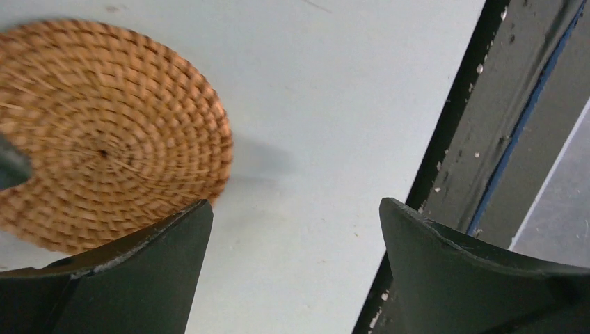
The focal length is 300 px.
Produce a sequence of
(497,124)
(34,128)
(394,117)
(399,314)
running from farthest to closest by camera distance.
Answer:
(399,314)
(497,124)
(394,117)
(34,128)

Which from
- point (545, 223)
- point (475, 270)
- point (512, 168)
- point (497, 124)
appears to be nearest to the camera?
point (475, 270)

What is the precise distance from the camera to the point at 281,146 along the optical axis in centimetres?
16.3

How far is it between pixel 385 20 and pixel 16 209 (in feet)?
0.635

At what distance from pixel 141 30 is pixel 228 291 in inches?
5.89

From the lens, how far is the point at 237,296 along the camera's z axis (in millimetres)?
190

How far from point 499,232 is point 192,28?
277 millimetres

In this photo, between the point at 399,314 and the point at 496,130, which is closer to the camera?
the point at 496,130

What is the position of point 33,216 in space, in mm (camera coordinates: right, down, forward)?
(-114, 21, 128)

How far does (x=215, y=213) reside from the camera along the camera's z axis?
16.4cm

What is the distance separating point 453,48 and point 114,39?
179 mm

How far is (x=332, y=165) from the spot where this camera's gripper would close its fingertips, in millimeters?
43

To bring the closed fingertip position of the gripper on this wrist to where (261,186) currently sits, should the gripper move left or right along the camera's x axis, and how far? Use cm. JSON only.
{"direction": "left", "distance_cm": 1.9}

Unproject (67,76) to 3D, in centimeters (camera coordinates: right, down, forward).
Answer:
(-8.9, -3.5, 11.5)

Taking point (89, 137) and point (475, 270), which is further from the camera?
point (89, 137)

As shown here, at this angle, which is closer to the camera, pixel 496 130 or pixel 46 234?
pixel 46 234

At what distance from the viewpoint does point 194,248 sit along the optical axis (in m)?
0.125

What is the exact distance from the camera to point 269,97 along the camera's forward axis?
0.497ft

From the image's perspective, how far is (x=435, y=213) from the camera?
0.222 metres

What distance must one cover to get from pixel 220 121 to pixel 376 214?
124 mm

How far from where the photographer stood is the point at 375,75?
6.59 inches

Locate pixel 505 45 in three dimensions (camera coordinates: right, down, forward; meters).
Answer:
(0.132, -0.078, 0.188)

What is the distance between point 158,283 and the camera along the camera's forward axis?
3.70 inches

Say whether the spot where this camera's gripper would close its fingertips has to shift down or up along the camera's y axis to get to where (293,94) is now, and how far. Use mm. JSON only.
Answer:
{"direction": "up", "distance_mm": 57}

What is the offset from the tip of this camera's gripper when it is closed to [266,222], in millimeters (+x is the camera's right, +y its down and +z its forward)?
(-17, 13, 28)

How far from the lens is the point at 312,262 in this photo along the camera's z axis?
0.660 feet

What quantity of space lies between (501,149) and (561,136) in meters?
0.062
